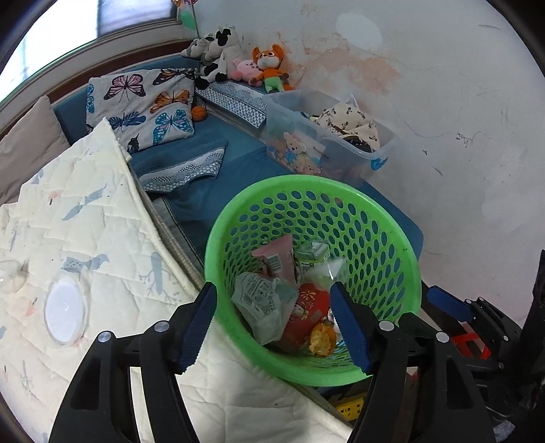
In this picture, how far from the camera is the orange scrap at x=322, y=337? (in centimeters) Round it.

27 centimetres.

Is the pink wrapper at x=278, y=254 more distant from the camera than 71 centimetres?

No.

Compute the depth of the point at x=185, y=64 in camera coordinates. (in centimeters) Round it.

82 centimetres.

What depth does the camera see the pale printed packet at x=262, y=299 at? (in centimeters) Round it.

28 centimetres.

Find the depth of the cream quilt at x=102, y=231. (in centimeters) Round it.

20 centimetres.

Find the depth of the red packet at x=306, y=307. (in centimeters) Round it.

30 centimetres.

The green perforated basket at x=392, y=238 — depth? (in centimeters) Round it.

27 centimetres.

